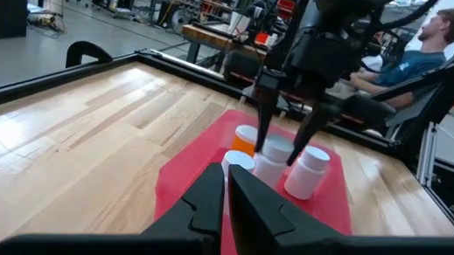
Q: If this image were rotated 180 degrees, which side of the gripper would the white bottle at column 308, row 172 be on, left or right?
A: Left.
Q: With pixel x growing to the right, is the gripper's x-coordinate smaller or larger than the white bottle at column 308, row 172's in the camera image?
A: Smaller.
